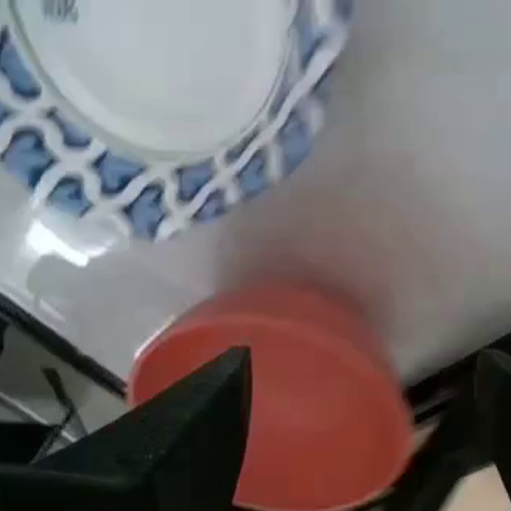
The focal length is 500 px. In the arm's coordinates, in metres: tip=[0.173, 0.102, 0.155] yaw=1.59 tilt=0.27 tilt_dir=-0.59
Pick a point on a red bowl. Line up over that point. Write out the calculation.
Red bowl: pixel (285, 408)
Spot straight below the gripper: (396, 127)
Offset right in the image ≈ -0.064 m
Offset up in the image ≈ -0.216 m
Image right, in the arm's axes = (cos(yaw), sin(yaw)) = (cos(1.59), sin(1.59)) = (-0.019, 1.000)
Image up, in the arm's axes = (-sin(yaw), cos(yaw)) = (-1.000, -0.019)
Move = offset right * image right + offset up * image up = -0.064 * (-0.019, 1.000) + (-0.216) * (-1.000, -0.019) = (0.217, -0.060) m
New position = tip + move = (0.173, 0.102) + (0.217, -0.060) = (0.390, 0.042) m
Length of the move = sqrt(0.217^2 + (-0.060)^2) = 0.225 m
Lined up already (within 0.02 m)? 0.225 >= 0.02, so no
